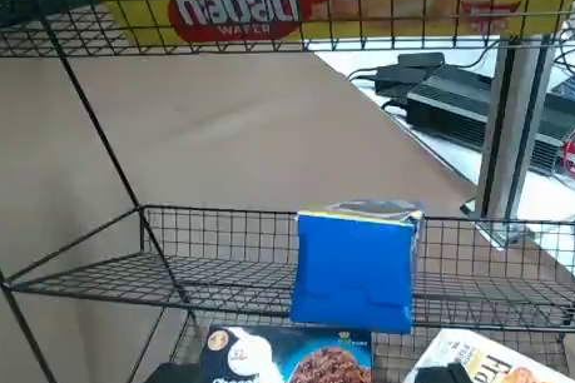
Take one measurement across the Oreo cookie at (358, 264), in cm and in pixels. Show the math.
Physical size ~ 5.4 cm
Edge pixels: (298, 259), (414, 269)
Apparent size = sqrt((414 - 298)**2 + (269 - 259)**2) = 116 px
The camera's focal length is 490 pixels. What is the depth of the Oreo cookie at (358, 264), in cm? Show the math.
Distance from the camera = focal length * physical size / apparent size = 490 * 5.4 / 116 = 22.8 cm
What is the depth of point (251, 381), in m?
0.419
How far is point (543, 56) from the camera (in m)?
0.448
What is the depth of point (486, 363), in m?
0.431
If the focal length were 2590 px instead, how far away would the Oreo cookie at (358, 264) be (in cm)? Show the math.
Distance from the camera = focal length * physical size / apparent size = 2590 * 5.4 / 116 = 120.6 cm
